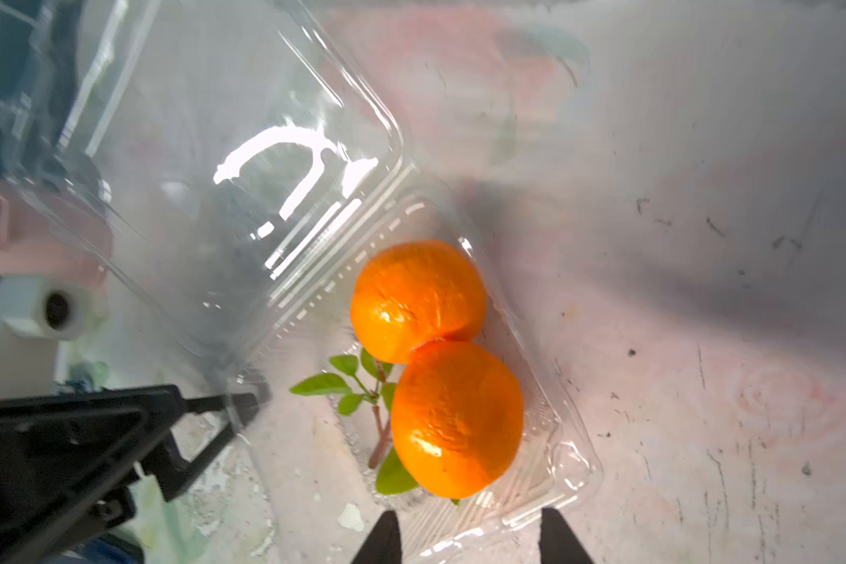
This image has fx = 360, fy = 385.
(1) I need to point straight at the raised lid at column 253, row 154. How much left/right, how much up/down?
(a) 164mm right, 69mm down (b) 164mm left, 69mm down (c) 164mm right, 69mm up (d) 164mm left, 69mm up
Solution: d
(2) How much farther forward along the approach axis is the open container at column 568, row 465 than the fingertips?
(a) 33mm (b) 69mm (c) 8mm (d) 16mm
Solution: b
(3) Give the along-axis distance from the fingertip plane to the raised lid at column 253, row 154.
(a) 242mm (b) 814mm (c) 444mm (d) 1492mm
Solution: a
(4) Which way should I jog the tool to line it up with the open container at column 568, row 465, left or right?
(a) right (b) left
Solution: a
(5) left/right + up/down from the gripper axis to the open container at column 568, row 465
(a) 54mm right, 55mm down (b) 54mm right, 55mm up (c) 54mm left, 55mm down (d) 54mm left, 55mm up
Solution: a
